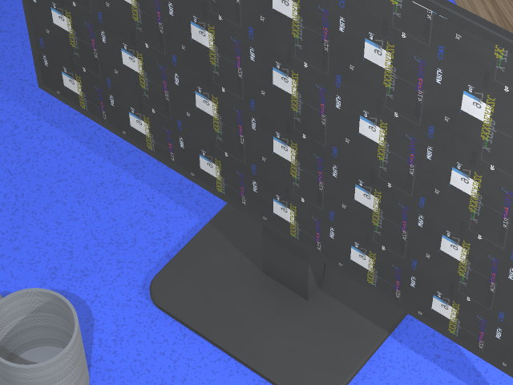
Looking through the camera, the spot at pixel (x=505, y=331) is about 4 feet away.
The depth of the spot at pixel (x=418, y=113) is 4 feet.
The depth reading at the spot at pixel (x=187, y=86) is 4 feet.
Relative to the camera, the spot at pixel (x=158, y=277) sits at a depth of 5 feet.
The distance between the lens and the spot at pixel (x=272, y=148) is 4 feet.
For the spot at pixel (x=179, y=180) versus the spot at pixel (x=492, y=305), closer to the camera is the spot at pixel (x=492, y=305).
